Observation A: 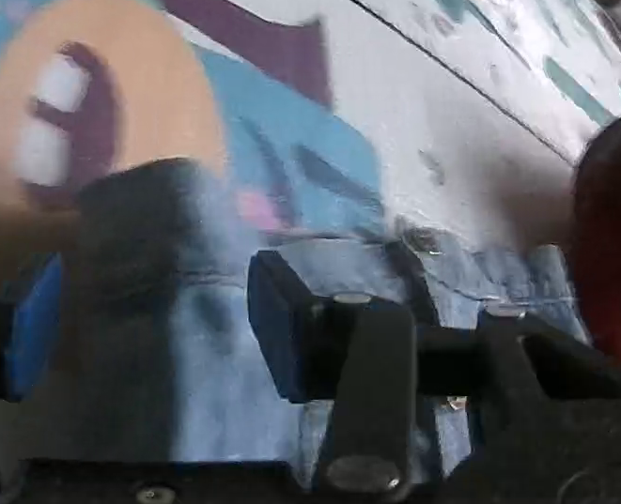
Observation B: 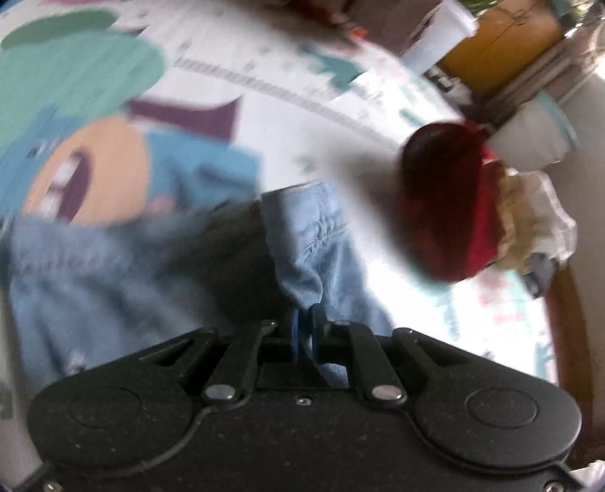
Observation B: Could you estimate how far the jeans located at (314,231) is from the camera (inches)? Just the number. 6.9
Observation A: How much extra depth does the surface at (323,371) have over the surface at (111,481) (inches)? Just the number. 1.8
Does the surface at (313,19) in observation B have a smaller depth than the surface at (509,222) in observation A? no
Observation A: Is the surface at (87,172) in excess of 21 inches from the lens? no
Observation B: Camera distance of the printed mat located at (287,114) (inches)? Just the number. 12.5
